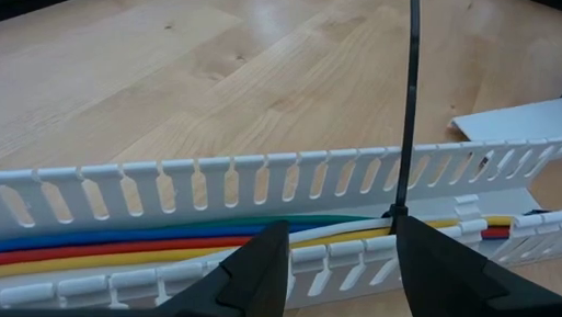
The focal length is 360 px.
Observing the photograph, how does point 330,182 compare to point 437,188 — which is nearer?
point 330,182

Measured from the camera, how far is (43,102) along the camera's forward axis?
0.756 ft

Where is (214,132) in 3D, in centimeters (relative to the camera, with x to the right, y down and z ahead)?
(-4.1, -1.6, 22.8)

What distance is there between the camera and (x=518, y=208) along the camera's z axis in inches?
8.18

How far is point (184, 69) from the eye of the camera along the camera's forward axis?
271mm

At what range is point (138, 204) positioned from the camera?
0.178 meters

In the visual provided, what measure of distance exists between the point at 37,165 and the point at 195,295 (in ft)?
0.580

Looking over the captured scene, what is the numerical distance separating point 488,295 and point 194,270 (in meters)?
0.081

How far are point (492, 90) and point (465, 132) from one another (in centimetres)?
9.0

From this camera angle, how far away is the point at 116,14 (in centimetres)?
31.4

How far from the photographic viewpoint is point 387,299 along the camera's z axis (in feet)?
0.528

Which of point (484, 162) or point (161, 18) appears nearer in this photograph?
point (484, 162)

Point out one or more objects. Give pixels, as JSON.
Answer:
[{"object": "cables", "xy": [174, 244]}, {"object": "black ziptie", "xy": [411, 85]}]

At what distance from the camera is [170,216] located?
0.171 meters

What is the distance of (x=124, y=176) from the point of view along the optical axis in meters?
0.155

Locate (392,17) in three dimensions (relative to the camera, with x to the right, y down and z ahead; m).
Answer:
(0.122, -0.153, 0.383)

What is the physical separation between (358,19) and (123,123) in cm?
25.8

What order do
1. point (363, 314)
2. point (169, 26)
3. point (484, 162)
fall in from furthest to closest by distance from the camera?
point (169, 26) > point (484, 162) > point (363, 314)
